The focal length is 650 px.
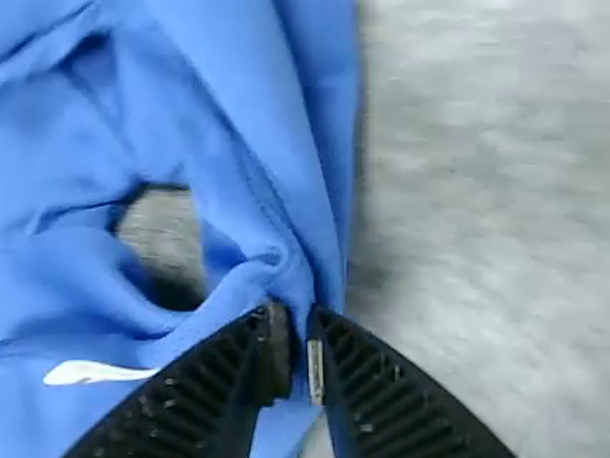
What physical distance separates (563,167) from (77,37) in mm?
130

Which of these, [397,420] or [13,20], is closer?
[397,420]

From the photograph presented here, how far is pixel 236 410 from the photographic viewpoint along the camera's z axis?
4.08 inches

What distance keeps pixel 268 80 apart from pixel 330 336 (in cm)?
6.0

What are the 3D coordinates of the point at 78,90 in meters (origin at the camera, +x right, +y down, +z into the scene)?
(-0.058, -0.035, 0.167)

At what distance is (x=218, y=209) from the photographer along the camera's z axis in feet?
0.504

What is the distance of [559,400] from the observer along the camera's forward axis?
183 mm

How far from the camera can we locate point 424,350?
185 millimetres

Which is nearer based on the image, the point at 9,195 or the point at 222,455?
the point at 222,455

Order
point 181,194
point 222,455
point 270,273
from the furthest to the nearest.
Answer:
point 181,194, point 270,273, point 222,455

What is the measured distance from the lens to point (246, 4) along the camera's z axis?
5.67 inches

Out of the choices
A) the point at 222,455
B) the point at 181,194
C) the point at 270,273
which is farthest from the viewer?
the point at 181,194

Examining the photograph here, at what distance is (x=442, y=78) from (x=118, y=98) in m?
0.085

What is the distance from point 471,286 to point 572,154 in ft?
0.147

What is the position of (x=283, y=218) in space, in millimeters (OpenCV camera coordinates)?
(-5, -2, 150)

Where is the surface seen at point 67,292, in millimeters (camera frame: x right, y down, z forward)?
(-60, 16, 166)

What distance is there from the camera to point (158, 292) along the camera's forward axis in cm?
18.7

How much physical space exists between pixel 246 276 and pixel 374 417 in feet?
0.186

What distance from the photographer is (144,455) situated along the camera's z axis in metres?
0.090

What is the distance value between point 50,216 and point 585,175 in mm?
143

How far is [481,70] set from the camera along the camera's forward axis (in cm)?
17.2

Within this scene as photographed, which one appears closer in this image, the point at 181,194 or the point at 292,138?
the point at 292,138

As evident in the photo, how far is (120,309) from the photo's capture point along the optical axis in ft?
0.538
